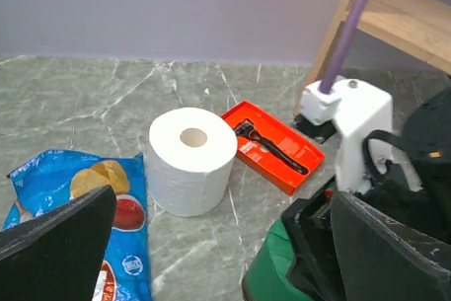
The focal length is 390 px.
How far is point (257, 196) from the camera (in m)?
0.574
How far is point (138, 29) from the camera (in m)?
0.695
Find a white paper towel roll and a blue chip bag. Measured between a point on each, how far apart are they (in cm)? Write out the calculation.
White paper towel roll: at (190, 154), depth ≈ 47.0 cm
Blue chip bag: at (56, 177), depth ≈ 47.4 cm
Gap across the image ≈ 16.9 cm
Depth gap = 47.4 − 47.0 = 0.4 cm
Straight-line distance = √(gap across the image² + depth gap²) = √(16.9² + 0.4²) = 16.9 cm
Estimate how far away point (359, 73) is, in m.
0.851
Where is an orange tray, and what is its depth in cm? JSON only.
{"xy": [287, 177], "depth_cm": 59.6}
